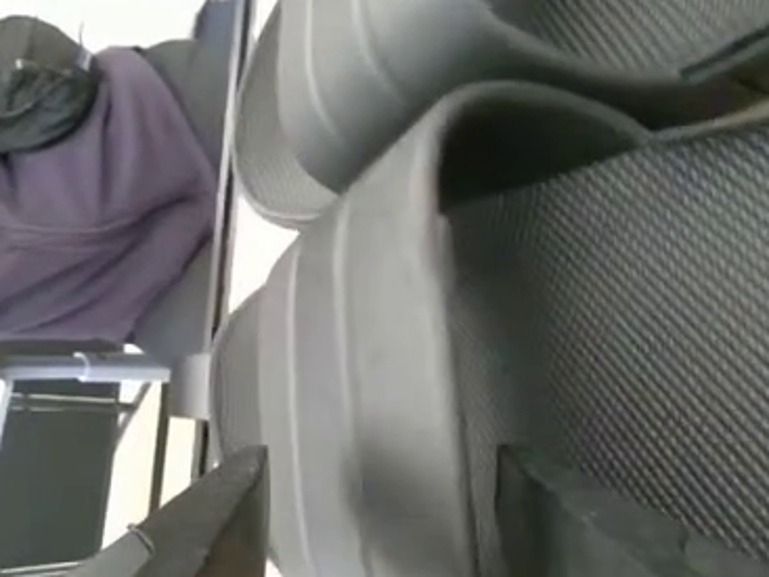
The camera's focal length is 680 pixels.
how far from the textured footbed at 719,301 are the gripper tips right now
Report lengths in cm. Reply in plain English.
The distance separating the textured footbed at 719,301 from the fingertips is 5.7 cm.

